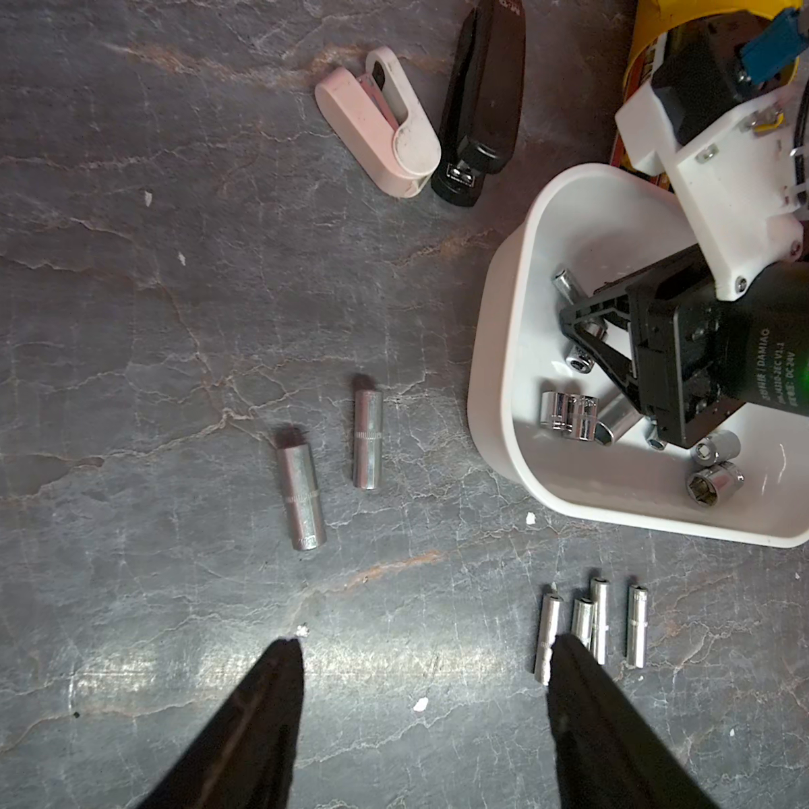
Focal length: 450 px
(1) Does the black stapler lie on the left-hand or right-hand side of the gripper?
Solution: For the black stapler, it's right.
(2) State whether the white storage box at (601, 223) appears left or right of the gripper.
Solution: Right, as far as I can tell.
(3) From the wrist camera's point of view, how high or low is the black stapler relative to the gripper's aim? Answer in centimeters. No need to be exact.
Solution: Go 12 cm up.
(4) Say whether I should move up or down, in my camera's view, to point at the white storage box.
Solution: Should be up.
